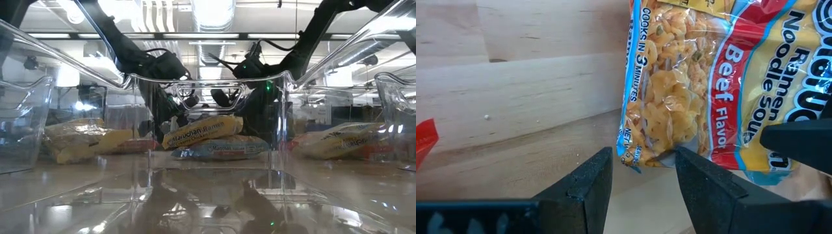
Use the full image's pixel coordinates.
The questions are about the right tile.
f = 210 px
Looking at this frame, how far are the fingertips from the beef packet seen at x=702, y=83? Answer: About 46 mm.
